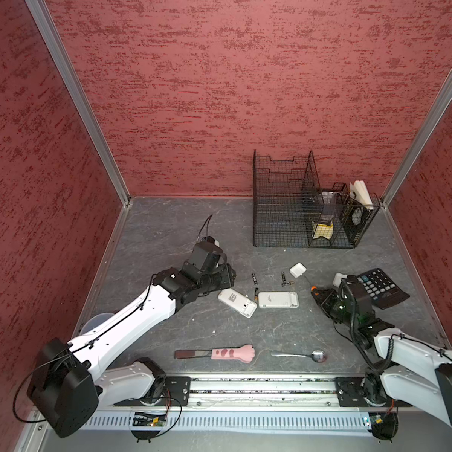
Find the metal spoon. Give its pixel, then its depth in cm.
(319, 356), 79.4 cm
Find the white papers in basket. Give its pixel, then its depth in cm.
(358, 190), 99.8 cm
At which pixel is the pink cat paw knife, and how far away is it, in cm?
(246, 353), 79.6 cm
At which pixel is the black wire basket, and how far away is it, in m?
(291, 209), 1.205 m
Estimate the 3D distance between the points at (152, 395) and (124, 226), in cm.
69.8
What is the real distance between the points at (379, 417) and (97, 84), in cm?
129.3
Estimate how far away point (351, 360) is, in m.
0.813
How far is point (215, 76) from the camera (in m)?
0.860
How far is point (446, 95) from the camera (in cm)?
89.1
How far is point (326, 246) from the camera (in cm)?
107.0
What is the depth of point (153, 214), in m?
1.183
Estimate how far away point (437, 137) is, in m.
0.960
